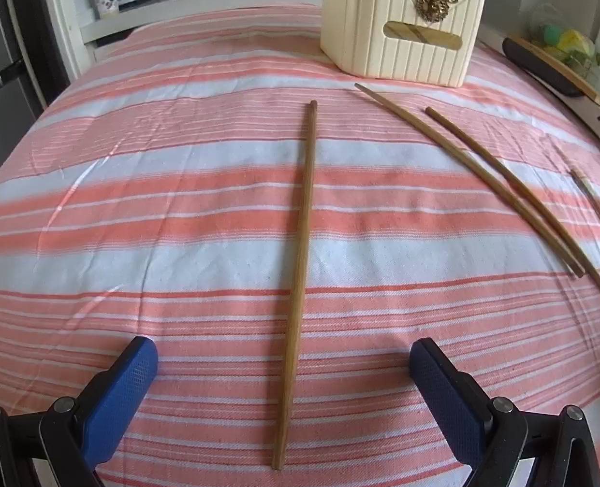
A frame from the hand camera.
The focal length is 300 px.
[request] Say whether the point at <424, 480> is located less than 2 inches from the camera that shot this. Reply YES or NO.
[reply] NO
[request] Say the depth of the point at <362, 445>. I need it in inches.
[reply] The point at <362, 445> sits about 3.4 inches away.
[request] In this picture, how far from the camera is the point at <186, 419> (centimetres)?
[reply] Looks like 8.8 centimetres.
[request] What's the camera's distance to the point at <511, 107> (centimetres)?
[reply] Close to 27.7 centimetres.
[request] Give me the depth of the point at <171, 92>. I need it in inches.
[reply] Estimated at 9.3 inches.
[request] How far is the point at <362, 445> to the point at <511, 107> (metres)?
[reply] 0.395 metres or so.
